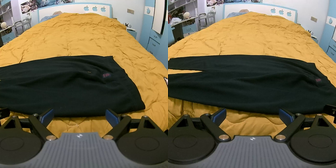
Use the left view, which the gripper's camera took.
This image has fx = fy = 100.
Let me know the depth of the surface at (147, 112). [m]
The depth is 0.242 m.
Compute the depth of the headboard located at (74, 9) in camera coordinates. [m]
Roughly 1.569 m from the viewpoint.
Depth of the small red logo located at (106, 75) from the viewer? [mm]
Looks like 365 mm.
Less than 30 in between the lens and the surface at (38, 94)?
Yes
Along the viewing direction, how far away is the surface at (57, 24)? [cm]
Roughly 121.5 cm from the viewpoint.
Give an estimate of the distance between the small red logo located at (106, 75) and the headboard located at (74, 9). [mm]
They're about 1943 mm apart.
